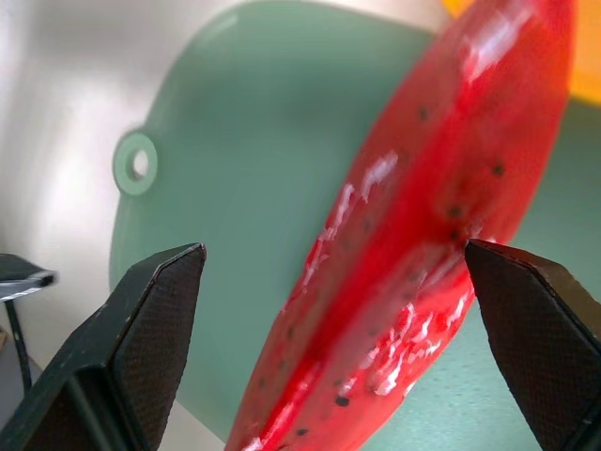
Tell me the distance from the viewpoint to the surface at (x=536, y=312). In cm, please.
Approximately 7.1 cm
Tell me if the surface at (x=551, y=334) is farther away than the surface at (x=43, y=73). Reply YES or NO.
NO
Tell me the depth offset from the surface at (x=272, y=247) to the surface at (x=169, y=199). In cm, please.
Approximately 2.6 cm
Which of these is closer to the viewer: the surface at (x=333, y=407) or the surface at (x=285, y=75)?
The surface at (x=333, y=407)
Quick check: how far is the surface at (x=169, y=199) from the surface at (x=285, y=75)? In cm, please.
Approximately 8.8 cm
